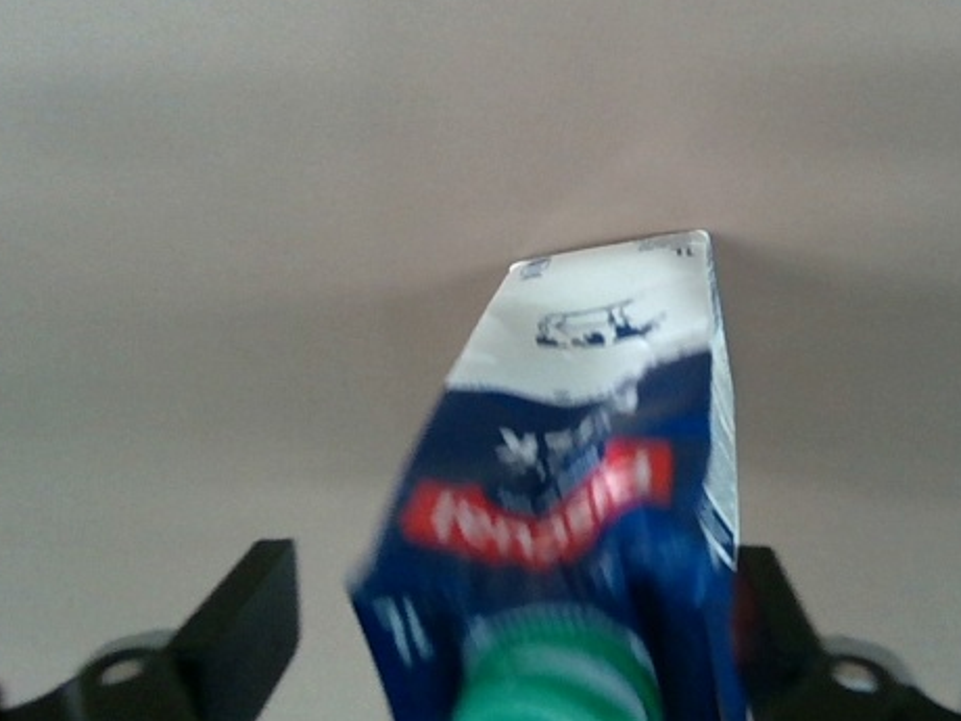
### Locate a green cap with one point.
column 558, row 701

### Point to a milk carton, then give the depth in centimeters.
column 581, row 502, 16.3 cm

